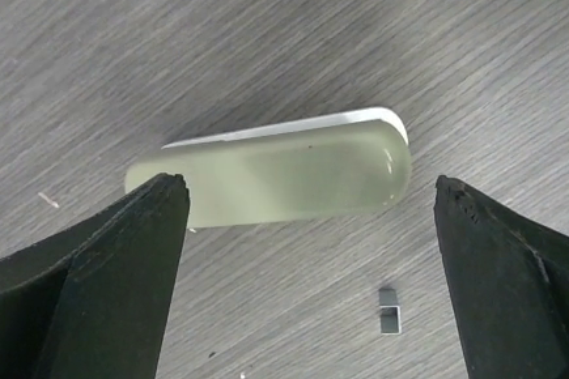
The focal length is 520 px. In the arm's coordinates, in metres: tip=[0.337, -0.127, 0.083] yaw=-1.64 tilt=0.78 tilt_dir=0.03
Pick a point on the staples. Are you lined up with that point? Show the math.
Staples: at (389, 311)
Spot straight below the gripper: (314, 176)
Offset right in the image ≈ 0.027 m
Offset up in the image ≈ -0.070 m
Image right, in the arm's axes = (cos(yaw), sin(yaw)) = (cos(-1.64), sin(-1.64)) = (-0.069, -0.998)
Image up, in the arm's axes = (-sin(yaw), cos(yaw)) = (0.998, -0.069)
Move = offset right × image right + offset up × image up = 0.027 × (-0.069, -0.998) + (-0.070) × (0.998, -0.069) = (-0.072, -0.022) m
Goal = tip + move = (0.337, -0.127) + (-0.072, -0.022) = (0.265, -0.149) m
Length of the move = √((-0.072)² + (-0.022)²) = 0.075 m
Lined up (within 0.02 m)? 0.075 ≥ 0.02, so no
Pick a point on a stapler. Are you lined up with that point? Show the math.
Stapler: at (280, 169)
Spot straight below the gripper: (314, 176)
Offset right in the image ≈ -0.011 m
Offset up in the image ≈ 0.002 m
Image right, in the arm's axes = (cos(yaw), sin(yaw)) = (cos(-1.64), sin(-1.64)) = (-0.069, -0.998)
Image up, in the arm's axes = (-sin(yaw), cos(yaw)) = (0.998, -0.069)
Move = offset right × image right + offset up × image up = -0.011 × (-0.069, -0.998) + 0.002 × (0.998, -0.069) = (0.003, 0.011) m
Goal = tip + move = (0.337, -0.127) + (0.003, 0.011) = (0.340, -0.116) m
Length of the move = √(0.003² + 0.011²) = 0.011 m
Lined up (within 0.02 m)? 0.011 < 0.02, so yes
